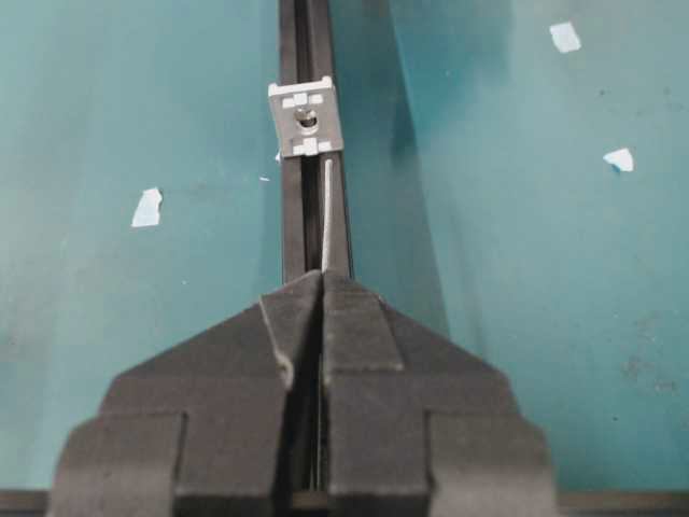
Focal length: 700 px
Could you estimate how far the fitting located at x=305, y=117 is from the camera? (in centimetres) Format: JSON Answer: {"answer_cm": 21.2}
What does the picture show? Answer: A dark gripper reaches over a dark slotted rail with a silver metal fitting on it, on a teal surface dotted with pale scraps.
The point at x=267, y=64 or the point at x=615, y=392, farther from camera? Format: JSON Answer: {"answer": "point at x=267, y=64"}
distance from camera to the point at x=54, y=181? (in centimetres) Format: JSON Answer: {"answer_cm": 28.4}
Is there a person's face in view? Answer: No, there is no face in view.
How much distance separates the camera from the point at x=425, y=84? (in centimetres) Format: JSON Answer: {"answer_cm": 29.2}
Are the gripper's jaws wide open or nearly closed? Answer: Nearly closed
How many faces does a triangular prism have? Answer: A triangular prism has five faces.
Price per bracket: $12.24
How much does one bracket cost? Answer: $12.24
